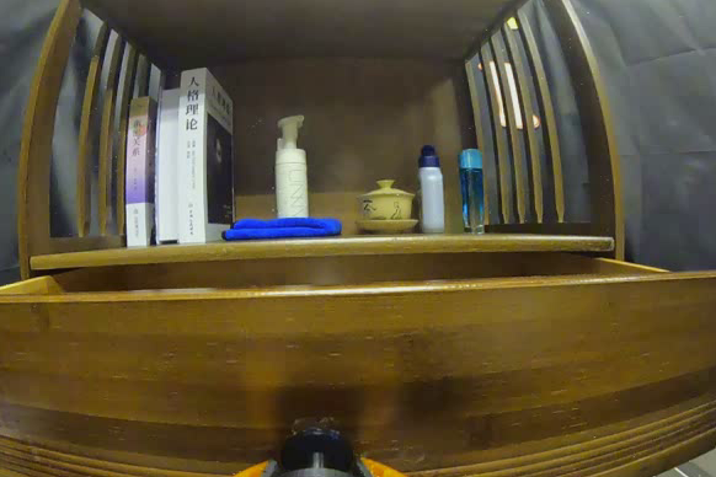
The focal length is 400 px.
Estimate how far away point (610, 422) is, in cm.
14.8
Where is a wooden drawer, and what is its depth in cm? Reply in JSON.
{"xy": [324, 368], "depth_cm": 14.7}
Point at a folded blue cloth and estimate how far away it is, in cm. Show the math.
Location: (283, 229)
Opposite edges: (227, 230), (341, 226)
Size in the image = √((341 − 227)² + (230 − 226)²) = 114 px
Actual size ≈ 14.0 cm
Distance from the camera = focal length × actual size ÷ size in the image = 400 × 14.0 ÷ 114 = 49.1 cm
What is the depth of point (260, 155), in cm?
61.3
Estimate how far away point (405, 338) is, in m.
0.140
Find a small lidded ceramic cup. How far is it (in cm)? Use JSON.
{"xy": [386, 208], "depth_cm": 51.0}
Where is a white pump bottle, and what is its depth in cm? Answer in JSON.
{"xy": [289, 169], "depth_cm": 51.5}
